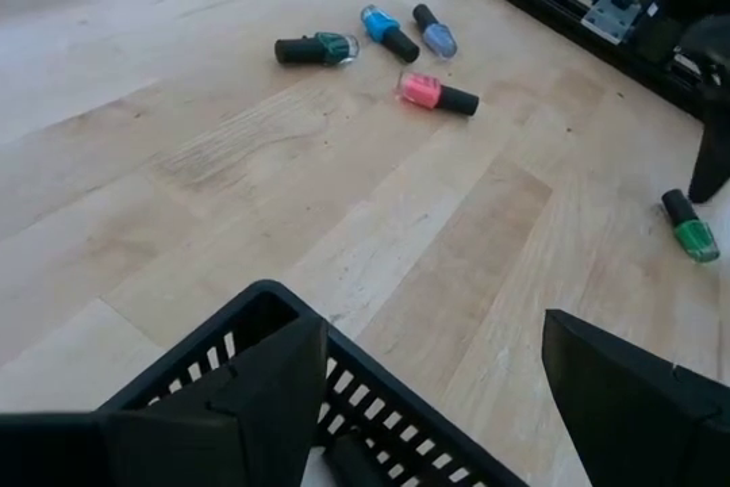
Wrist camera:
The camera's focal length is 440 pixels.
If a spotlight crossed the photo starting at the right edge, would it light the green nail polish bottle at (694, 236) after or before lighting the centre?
before

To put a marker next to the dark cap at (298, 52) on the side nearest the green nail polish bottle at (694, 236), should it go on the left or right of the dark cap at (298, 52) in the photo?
right

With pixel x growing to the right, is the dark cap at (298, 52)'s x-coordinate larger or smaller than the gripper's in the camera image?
smaller

